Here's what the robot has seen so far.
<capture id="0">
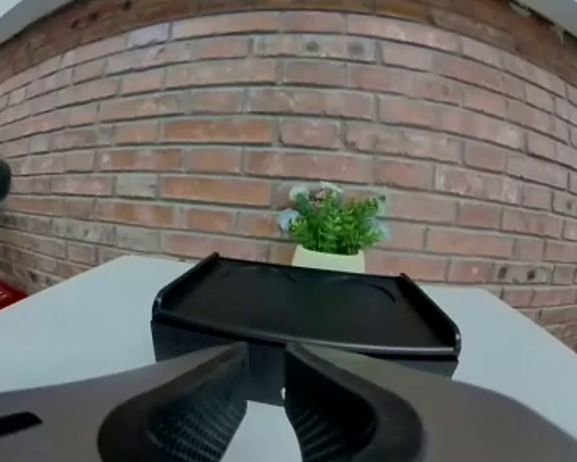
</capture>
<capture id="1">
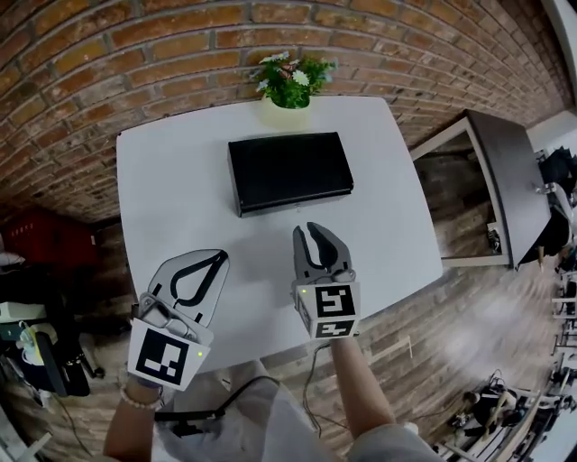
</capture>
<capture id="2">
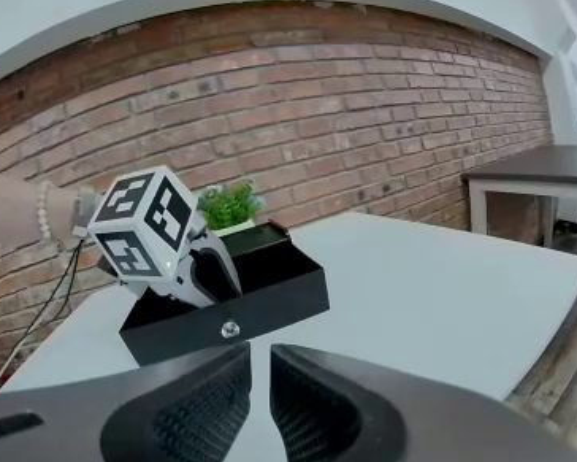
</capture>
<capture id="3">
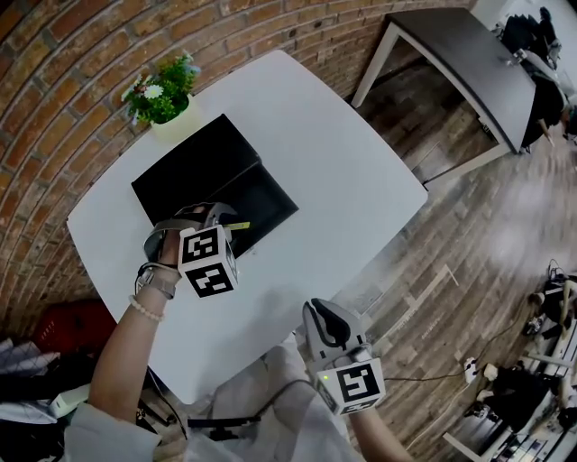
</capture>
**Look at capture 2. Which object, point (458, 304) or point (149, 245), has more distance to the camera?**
point (458, 304)

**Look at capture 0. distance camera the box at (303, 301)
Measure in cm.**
about 22.6 cm

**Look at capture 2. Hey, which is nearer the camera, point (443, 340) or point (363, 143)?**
point (443, 340)

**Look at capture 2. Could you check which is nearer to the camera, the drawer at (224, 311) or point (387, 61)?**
the drawer at (224, 311)

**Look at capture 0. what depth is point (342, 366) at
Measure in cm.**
about 8.3 cm

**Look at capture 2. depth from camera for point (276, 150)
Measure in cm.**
about 65.0 cm

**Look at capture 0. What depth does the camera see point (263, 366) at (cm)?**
about 16.8 cm

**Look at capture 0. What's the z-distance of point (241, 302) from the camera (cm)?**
about 21.0 cm

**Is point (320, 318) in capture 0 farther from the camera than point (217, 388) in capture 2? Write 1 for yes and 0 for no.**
1

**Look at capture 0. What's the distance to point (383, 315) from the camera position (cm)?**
about 21.2 cm

